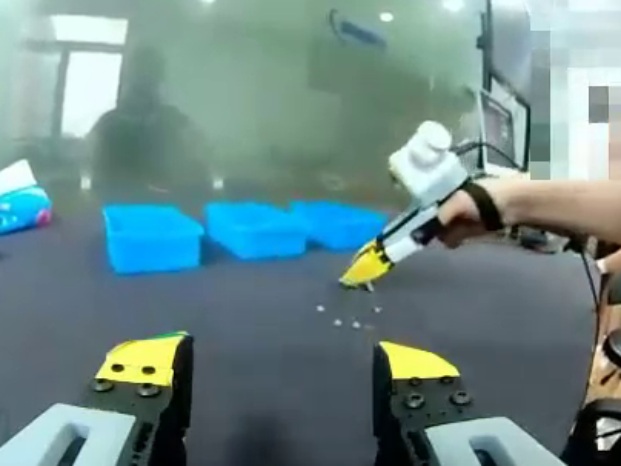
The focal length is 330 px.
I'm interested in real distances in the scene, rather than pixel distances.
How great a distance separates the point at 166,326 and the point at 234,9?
26.32 inches

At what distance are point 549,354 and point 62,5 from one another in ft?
2.983

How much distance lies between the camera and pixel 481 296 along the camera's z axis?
388 millimetres

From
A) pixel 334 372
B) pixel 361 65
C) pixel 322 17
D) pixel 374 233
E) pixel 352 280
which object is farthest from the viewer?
pixel 361 65

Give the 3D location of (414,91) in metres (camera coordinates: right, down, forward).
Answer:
(0.360, -0.472, 0.997)

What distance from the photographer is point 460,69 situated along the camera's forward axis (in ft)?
3.797

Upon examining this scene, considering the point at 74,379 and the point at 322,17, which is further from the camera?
the point at 322,17

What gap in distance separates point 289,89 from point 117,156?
428mm

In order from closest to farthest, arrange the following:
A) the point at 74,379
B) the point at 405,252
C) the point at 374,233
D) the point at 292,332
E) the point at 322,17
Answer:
the point at 74,379 → the point at 292,332 → the point at 405,252 → the point at 374,233 → the point at 322,17

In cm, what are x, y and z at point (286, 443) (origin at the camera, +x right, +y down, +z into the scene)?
(-1.1, 11.9, 15.6)

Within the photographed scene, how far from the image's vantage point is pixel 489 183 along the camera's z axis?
315 mm

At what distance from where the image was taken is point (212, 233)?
1.726 feet

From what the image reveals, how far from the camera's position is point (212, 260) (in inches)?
16.92

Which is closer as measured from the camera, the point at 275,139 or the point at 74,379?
the point at 74,379

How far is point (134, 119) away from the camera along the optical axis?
0.544 metres

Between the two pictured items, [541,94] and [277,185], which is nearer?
[277,185]

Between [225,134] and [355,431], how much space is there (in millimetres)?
639

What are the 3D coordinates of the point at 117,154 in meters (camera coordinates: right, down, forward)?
(-0.376, -0.148, 0.544)

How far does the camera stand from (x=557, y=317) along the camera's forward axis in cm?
31.7

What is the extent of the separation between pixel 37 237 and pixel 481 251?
0.817m

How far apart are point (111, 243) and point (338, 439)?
30.5 centimetres

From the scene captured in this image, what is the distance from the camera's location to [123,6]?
1.474 ft

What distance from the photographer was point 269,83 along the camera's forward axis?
2.293ft
